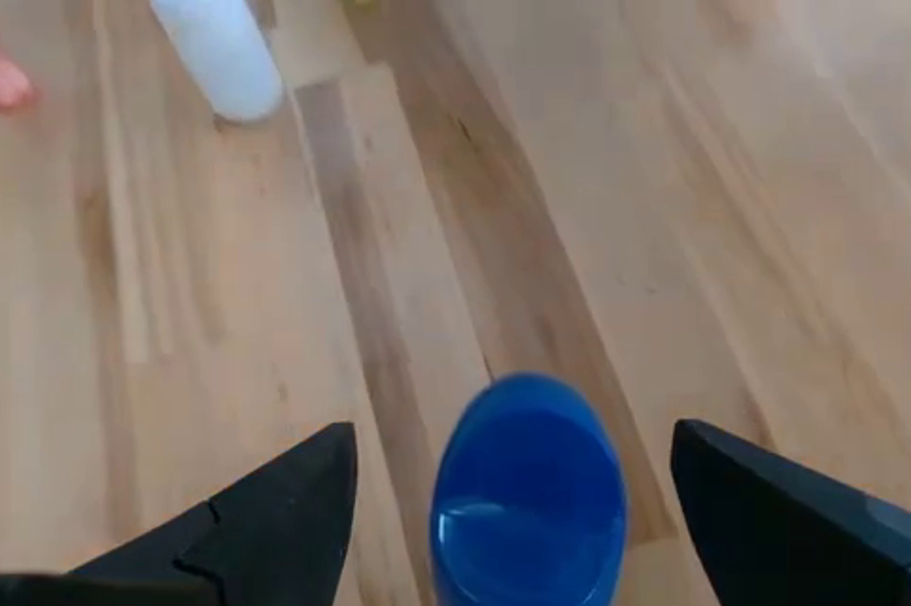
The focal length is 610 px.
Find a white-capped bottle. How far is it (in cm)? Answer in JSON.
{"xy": [216, 36], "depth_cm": 23.4}
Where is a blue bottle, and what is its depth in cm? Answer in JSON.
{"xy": [526, 520], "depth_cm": 12.0}
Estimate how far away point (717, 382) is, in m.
0.224
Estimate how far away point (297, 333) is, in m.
0.237
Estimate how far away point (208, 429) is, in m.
0.224
